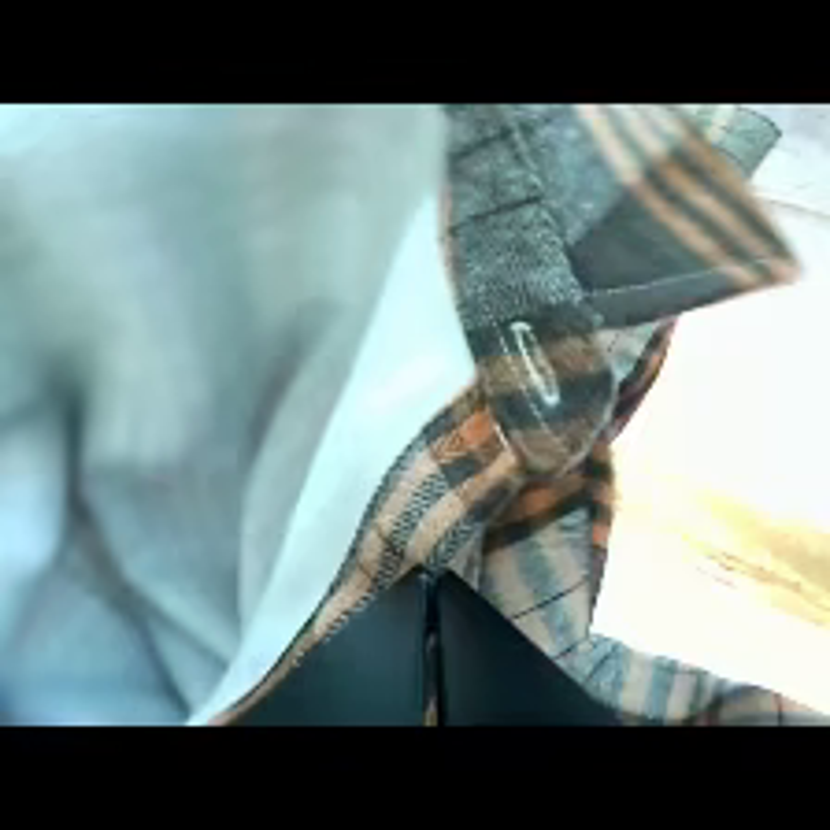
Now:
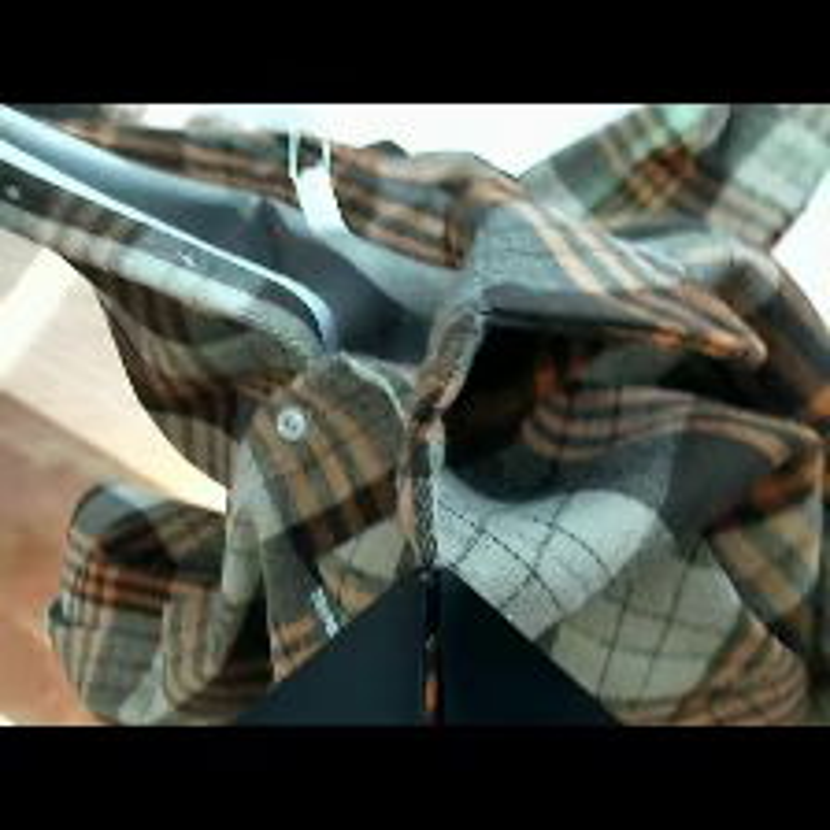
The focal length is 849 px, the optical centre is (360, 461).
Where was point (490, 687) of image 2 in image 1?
on the gripper
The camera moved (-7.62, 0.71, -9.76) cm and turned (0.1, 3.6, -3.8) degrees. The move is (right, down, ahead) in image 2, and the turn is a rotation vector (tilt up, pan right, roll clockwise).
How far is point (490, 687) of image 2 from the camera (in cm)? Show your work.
Same point in image 1: it moves with the camera, so can't triangulate
Estimated depth ≈ 11.2 cm
